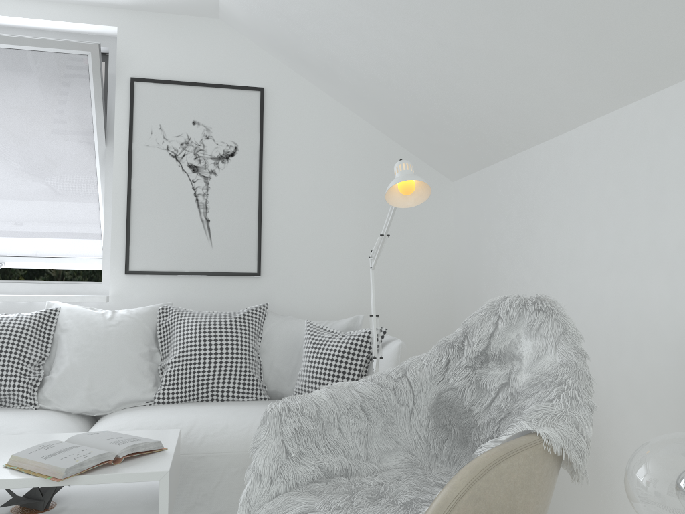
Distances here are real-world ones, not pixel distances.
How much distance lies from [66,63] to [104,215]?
82 cm

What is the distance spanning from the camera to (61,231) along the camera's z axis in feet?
11.6

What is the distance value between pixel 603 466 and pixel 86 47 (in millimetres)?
3069

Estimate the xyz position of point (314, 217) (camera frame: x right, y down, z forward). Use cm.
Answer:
(-16, -23, 341)

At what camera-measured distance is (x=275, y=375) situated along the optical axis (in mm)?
2800

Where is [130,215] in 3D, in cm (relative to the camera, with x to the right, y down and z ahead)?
(-114, -22, 320)

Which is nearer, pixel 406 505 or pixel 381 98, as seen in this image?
pixel 406 505

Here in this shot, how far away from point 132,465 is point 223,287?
1783mm

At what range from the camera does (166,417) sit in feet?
7.74

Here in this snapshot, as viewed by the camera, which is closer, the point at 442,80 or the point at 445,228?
the point at 442,80

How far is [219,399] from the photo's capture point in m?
2.66

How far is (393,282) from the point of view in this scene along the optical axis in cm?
349

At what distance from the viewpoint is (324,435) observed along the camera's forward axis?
1609 mm

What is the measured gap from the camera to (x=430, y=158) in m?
3.46

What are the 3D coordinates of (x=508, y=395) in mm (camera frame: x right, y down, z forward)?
(450, 375, 1611)

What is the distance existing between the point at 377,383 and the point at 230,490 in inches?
32.8

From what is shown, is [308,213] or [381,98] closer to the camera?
[381,98]

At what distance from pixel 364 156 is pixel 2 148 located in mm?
2016

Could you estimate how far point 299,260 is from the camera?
133 inches

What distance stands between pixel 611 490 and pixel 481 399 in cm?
82

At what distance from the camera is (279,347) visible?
284 centimetres

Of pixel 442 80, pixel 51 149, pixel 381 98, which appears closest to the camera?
pixel 442 80

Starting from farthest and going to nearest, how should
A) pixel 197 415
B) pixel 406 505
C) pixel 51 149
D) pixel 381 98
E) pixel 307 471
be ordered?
1. pixel 51 149
2. pixel 381 98
3. pixel 197 415
4. pixel 307 471
5. pixel 406 505
